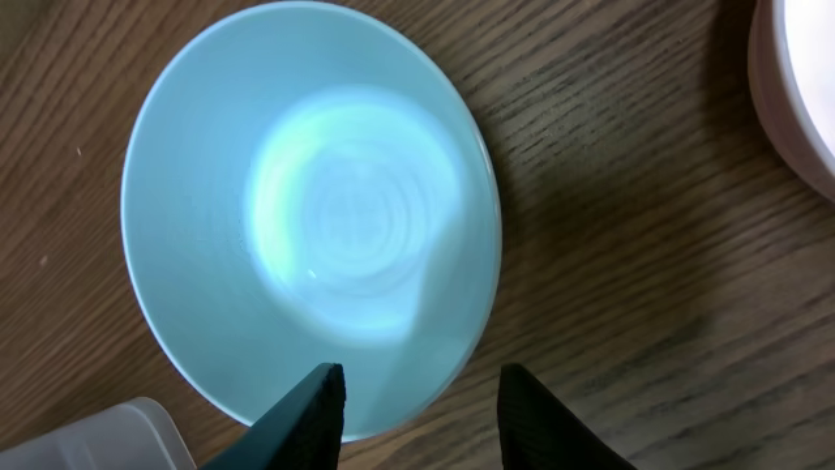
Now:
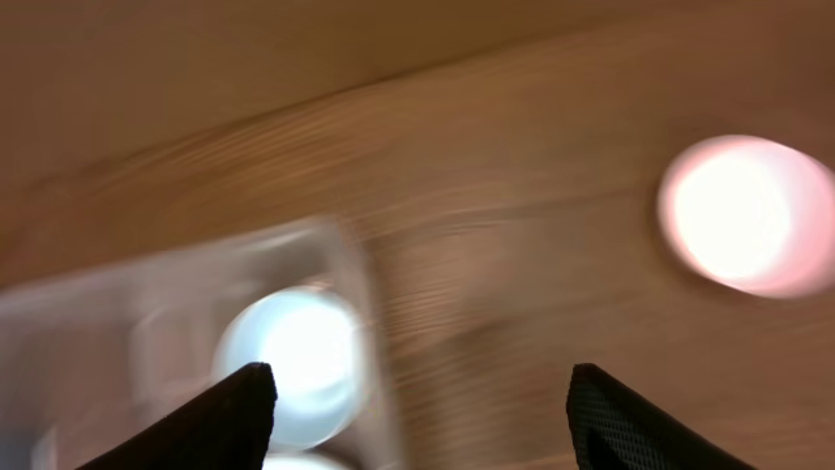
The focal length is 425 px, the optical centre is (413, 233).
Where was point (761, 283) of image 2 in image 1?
out of view
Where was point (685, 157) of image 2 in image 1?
out of view
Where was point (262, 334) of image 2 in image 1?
out of view
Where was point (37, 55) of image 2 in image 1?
out of view
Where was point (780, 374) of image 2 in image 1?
out of view
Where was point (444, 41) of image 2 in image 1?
out of view
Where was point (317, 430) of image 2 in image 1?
out of view
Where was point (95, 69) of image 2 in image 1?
out of view
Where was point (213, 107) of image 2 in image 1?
out of view
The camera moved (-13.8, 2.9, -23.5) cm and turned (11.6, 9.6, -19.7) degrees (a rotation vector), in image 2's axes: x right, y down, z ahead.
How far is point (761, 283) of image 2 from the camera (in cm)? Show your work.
Match in image 1: out of view, so can't triangulate
Depth by eye ~ 34.3 cm
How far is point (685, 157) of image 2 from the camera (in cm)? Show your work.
Match in image 1: out of view, so can't triangulate
Depth by eye ~ 37.5 cm
